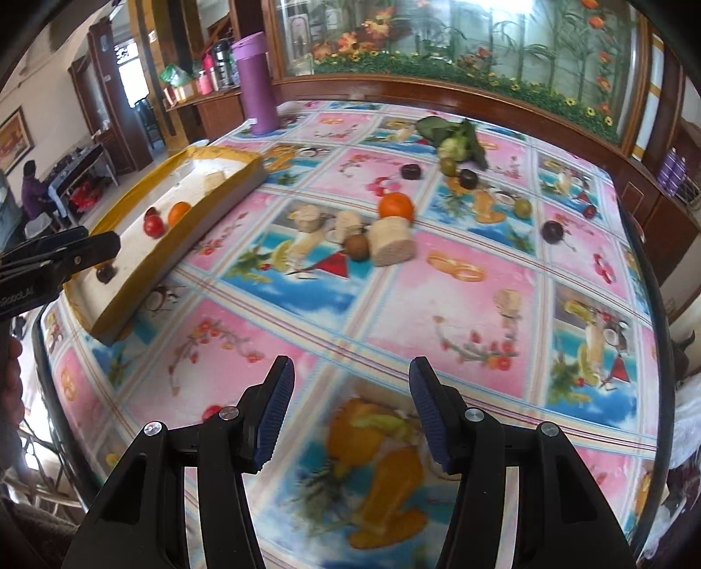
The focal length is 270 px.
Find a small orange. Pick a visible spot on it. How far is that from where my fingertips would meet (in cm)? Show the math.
Where the fingertips would meet: at (350, 366), depth: about 12.9 cm
Small orange: at (395, 204), depth: about 23.0 cm
Ahead = object depth - fingertip depth = 23.0 - 12.9 = 10.1 cm
Right of the fingertips: about 4.1 cm
Down from the fingertips: about -11.5 cm
Total distance = sqrt(ahead^2 + right^2 + down^2) = sqrt(10.1^2 + 4.1^2 + (-11.5)^2) = 15.8 cm
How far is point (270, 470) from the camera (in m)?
0.134
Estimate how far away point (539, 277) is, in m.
0.206
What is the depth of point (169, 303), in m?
0.216
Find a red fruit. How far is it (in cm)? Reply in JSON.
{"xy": [154, 228], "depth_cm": 26.6}
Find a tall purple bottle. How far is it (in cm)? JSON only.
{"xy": [256, 79], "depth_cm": 36.5}
